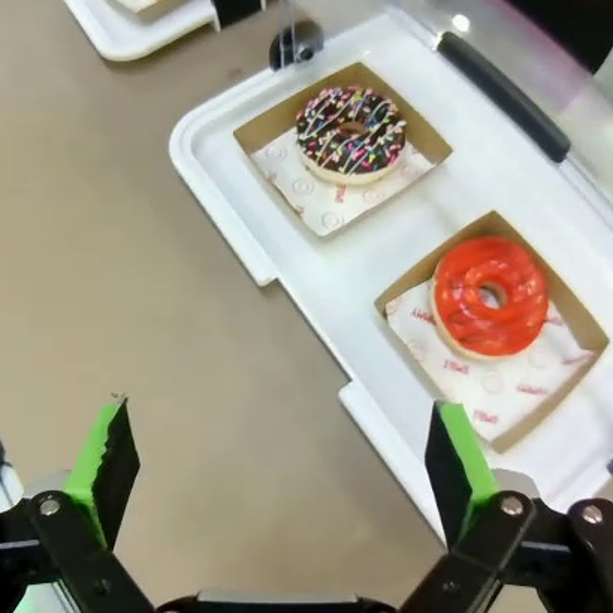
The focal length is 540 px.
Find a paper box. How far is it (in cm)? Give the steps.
Location: (326, 205)
Edge pixels: (275, 189), (406, 102)
Size in the image = sqrt((406 - 275)^2 + (189 - 102)^2) = 157 px
True size: about 13.9 cm
Distance = focal length * true size / size in the image = 540 * 13.9 / 157 = 47.8 cm
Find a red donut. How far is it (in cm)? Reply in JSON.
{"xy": [497, 268], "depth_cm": 37.7}
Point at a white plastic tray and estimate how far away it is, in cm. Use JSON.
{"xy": [334, 277], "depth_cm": 42.5}
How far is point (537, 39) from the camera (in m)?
0.307
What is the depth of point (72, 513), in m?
0.090
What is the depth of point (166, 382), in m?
0.410
